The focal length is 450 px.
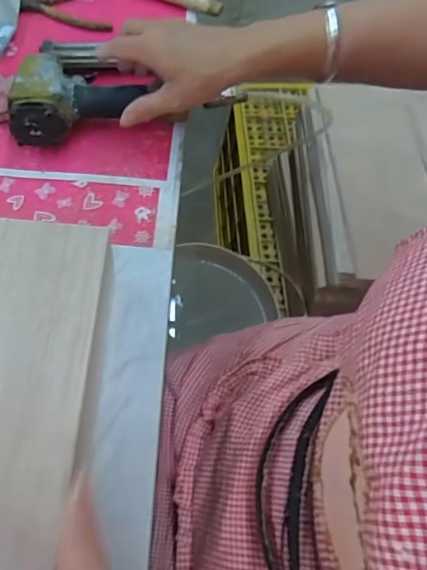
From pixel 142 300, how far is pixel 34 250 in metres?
0.119

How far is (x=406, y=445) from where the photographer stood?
19.6cm

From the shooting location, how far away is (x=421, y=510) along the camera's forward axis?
0.608ft

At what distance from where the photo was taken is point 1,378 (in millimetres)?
273

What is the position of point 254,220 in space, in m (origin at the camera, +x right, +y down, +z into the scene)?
(0.070, -0.135, 0.918)

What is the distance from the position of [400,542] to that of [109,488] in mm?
210

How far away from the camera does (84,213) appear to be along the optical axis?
1.435ft

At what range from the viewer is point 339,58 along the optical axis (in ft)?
1.216

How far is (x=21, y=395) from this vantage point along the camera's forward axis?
27.2 centimetres

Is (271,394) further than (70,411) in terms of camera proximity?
Yes

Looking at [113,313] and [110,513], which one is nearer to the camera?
[110,513]

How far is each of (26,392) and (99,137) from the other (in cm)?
30.6

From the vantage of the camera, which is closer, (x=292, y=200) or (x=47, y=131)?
(x=47, y=131)

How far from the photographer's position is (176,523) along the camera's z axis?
444mm

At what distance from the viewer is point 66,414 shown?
273mm

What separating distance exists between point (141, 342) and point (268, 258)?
0.536 metres

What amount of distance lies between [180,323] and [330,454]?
3.015 ft

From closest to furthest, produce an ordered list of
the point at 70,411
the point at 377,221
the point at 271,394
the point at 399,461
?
1. the point at 399,461
2. the point at 70,411
3. the point at 271,394
4. the point at 377,221

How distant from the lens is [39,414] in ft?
0.886

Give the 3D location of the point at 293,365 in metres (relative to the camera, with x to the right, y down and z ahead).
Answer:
(0.063, 0.068, 0.424)

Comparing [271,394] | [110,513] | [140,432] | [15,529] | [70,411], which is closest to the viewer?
[15,529]

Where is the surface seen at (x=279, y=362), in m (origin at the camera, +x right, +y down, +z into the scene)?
(0.055, 0.071, 0.458)

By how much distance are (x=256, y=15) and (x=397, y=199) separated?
1572 millimetres
